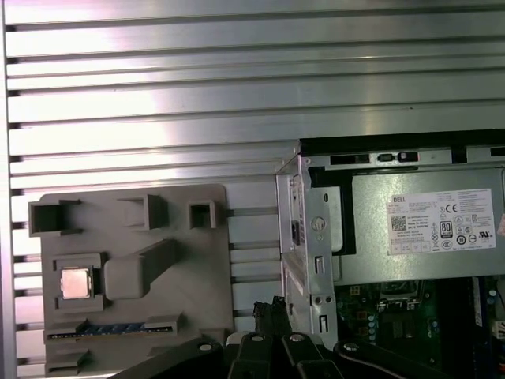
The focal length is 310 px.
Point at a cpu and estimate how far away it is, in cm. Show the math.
Location: (75, 283)
Edges: (75, 269), (77, 299)
Apparent size = √((77 − 75)² + (299 − 269)²) = 30 px
Physical size ≈ 3.4 cm
Depth = focal length × physical size ÷ apparent size = 310 × 3.4 ÷ 30 = 35.1 cm
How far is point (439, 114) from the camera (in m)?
0.387
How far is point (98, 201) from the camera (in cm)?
36.7
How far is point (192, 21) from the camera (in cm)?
38.4
